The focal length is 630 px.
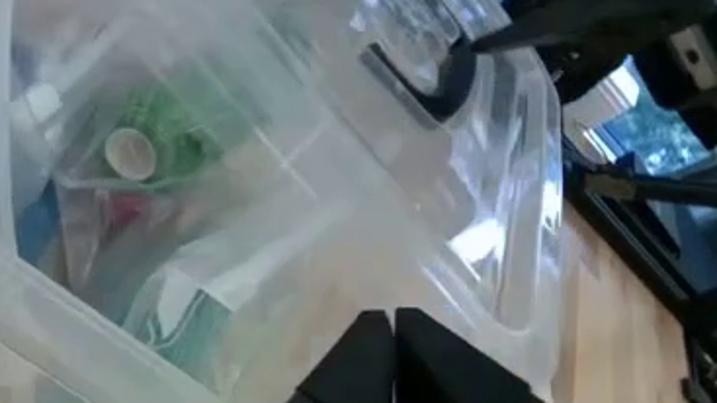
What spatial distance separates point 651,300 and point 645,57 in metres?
0.521

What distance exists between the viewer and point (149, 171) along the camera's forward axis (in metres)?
0.331

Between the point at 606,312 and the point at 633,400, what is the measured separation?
8.8cm

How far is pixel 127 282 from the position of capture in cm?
29.6

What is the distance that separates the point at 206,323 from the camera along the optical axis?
1.009 ft

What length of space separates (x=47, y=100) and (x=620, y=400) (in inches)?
20.15

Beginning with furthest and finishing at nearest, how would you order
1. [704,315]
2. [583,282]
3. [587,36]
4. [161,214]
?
[704,315]
[583,282]
[161,214]
[587,36]

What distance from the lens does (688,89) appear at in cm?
27.2

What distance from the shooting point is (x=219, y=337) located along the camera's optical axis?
310 mm

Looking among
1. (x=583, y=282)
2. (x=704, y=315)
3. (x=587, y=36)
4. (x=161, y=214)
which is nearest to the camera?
(x=587, y=36)

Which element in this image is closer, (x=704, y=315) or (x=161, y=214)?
(x=161, y=214)

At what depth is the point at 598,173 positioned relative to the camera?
2.263 ft

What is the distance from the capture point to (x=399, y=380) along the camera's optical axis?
0.088m

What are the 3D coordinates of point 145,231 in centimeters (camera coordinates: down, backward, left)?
(1.5, -31.5, 10.9)

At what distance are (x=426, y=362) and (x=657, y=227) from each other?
0.784 meters

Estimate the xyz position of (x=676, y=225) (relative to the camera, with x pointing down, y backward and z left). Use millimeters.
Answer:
(31, -816, -397)

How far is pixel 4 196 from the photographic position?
0.874 ft

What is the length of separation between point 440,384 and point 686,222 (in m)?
0.870

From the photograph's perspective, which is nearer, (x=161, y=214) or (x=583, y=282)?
(x=161, y=214)

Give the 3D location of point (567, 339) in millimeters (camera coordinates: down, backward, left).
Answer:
(119, -550, -178)

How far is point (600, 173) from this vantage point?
68.9cm

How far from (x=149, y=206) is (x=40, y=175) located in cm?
5.5
